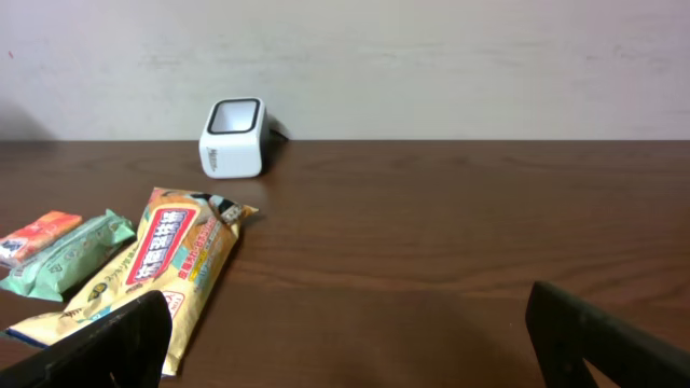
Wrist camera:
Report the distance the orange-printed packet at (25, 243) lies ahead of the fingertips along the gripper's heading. 23.2 cm
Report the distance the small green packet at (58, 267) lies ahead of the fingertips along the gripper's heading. 18.8 cm
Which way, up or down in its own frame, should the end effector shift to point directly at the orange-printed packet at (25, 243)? down
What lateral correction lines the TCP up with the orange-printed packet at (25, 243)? 33.1 cm left
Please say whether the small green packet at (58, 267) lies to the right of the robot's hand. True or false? false
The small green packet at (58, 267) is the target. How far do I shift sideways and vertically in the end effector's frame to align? 26.2 cm left, 12.5 cm down
